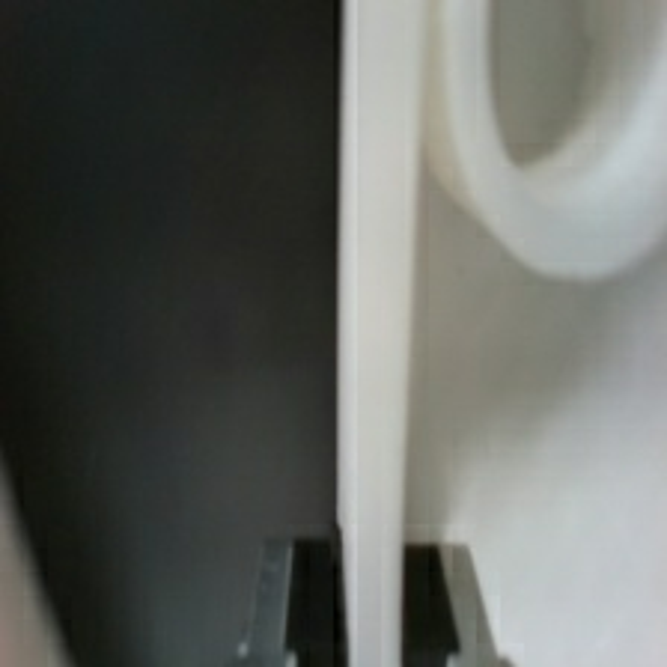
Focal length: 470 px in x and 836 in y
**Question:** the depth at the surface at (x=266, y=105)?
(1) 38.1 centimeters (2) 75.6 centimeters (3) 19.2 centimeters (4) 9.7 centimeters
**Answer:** 4

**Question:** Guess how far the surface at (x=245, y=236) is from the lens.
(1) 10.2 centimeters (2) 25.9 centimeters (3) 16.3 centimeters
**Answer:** 1

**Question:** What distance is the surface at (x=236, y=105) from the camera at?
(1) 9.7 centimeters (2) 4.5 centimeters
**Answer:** 1

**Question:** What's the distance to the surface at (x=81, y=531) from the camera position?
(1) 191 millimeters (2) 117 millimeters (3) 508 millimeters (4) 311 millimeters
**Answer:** 2

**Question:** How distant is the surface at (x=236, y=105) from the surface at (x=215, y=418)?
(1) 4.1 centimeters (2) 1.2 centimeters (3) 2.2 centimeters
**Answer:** 1

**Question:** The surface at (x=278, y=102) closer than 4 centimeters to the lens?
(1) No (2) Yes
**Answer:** 1

